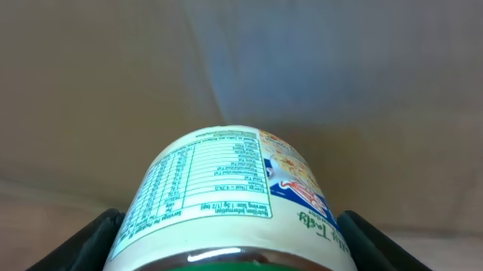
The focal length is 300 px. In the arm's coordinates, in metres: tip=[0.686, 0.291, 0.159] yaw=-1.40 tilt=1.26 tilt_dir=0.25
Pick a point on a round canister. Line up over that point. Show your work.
Round canister: at (232, 201)
Going straight down, the gripper lands at: (237, 226)
Error right in the picture ≈ 0.005 m
Error up in the picture ≈ -0.007 m (as if seen from straight overhead; perspective puts the point's pixel above the landing spot)
Picture right, in the arm's axes = (cos(yaw), sin(yaw)) = (cos(-1.40), sin(-1.40)) = (0.170, -0.985)
Picture up, in the arm's axes = (-sin(yaw), cos(yaw)) = (0.985, 0.170)
Move = error right * picture right + error up * picture up = 0.005 * (0.170, -0.985) + (-0.007) * (0.985, 0.170) = (-0.006, -0.006) m
Target = tip + move = (0.686, 0.291) + (-0.006, -0.006) = (0.680, 0.285) m
Distance to move = sqrt((-0.006)^2 + (-0.006)^2) = 0.008 m
Lined up to begin with (within 0.02 m)? 0.008 < 0.02, so yes
